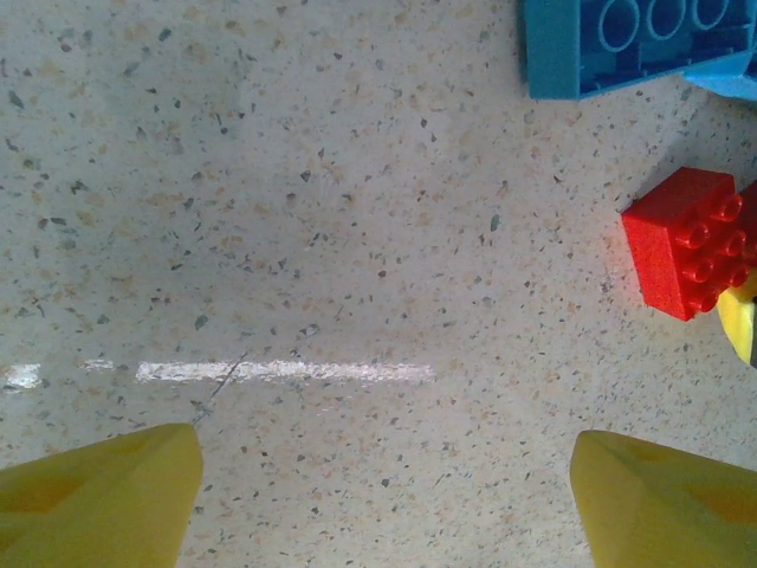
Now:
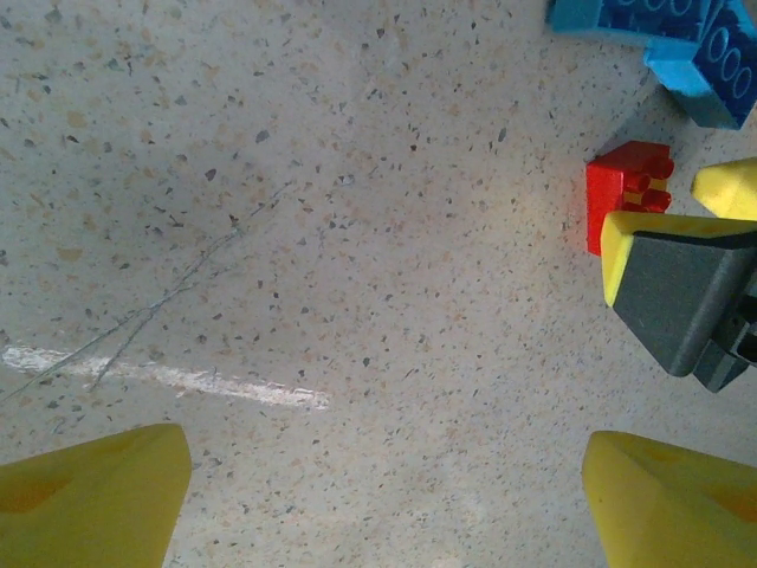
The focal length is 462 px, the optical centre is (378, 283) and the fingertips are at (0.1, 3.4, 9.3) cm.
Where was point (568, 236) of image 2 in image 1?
[613, 295]
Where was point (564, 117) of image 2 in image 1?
[576, 174]
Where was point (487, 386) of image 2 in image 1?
[541, 466]
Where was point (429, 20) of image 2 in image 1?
[364, 139]
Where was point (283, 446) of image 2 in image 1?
out of view
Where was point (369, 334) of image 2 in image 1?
[381, 458]
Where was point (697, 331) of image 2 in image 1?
out of view
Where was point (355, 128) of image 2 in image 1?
[304, 280]
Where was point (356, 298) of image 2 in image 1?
[357, 431]
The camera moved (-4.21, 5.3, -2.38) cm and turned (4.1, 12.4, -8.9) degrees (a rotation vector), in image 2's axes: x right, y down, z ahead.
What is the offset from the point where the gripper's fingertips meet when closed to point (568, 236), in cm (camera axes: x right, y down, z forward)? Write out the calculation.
Match in image 1: (613, 295)
Lens distortion: small
With the camera's turn undone = (613, 295) rotated by (-4.1, -12.4, 8.9) degrees = (493, 352)
Shift in y = 352 - 236 = 116 px
Pixels from centre = 352 - 283 = 69 px
Depth = (focal length × move down - pixels from centre × move ahead) / shift = (462 × 5.3 - 69 × (-2.38)) / 116 = (2448.6 - (-164.22)) / 116 = 2612.82 / 116 = 22.5 cm
Right of the camera = (x - centre x) × depth / focal length = (568 - 378) × 22.5 / 462 = 9.3 cm
Down from the camera = (y - centre y) × depth / focal length = (236 - 283) × 22.5 / 462 = -2.3 cm
From the fingertips = (right, down, depth) - fingertips = (9.3, -2.3, 22.5) - (0.1, 3.4, 9.3) = (9.2, -5.7, 13.2) cm
Between the fingers? no
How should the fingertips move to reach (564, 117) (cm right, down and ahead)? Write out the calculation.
Match in image 1: (576, 174)
Lens distortion: small
With the camera's turn undone = (576, 174) rotated by (-4.1, -12.4, 8.9) degrees = (475, 236)
Shift in y = 236 - 117 = 119 px
Pixels from centre = 236 - 283 = -47 px
Depth = (focal length × move down - pixels from centre × move ahead) / shift = (462 × 5.3 - (-47) × (-2.38)) / 119 = (2448.6 - 111.86) / 119 = 2336.74 / 119 = 19.6 cm
Right of the camera = (x - centre x) × depth / focal length = (564 - 378) × 19.6 / 462 = 7.9 cm
Down from the camera = (y - centre y) × depth / focal length = (117 - 283) × 19.6 / 462 = -7.0 cm
From the fingertips = (right, down, depth) - fingertips = (7.9, -7.0, 19.6) - (0.1, 3.4, 9.3) = (7.8, -10.4, 10.3) cm
Between the fingers? no
